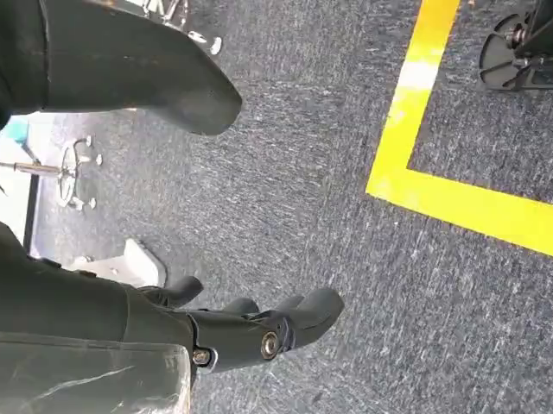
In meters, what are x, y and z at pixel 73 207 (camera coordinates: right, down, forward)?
(-0.946, 0.002, 1.659)

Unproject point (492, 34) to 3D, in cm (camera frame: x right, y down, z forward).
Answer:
(28.4, -22.9, 52.1)

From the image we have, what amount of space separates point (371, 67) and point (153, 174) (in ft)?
2.480

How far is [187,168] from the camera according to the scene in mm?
1027

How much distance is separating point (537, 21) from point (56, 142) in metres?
2.058

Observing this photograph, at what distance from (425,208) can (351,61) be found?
0.295m

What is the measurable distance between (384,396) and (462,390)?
0.123m

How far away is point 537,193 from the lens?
48.7cm

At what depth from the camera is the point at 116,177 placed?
1351 mm

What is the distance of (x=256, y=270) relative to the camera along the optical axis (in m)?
0.828

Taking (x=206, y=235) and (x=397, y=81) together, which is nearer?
(x=397, y=81)

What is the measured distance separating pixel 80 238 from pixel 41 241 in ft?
2.122

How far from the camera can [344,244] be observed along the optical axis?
2.216 ft

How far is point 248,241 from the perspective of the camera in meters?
0.847

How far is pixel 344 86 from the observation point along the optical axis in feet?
2.269

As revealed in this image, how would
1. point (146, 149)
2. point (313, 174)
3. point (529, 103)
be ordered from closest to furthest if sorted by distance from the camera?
point (529, 103) → point (313, 174) → point (146, 149)

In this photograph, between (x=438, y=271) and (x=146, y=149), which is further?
(x=146, y=149)

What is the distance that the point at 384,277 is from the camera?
2.033ft

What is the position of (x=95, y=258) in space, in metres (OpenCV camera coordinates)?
(-0.733, 0.209, 1.446)

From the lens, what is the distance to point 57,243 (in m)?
1.812

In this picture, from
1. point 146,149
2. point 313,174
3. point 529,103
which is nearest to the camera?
point 529,103

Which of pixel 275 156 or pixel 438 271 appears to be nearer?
pixel 438 271

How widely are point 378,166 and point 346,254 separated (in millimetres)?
161
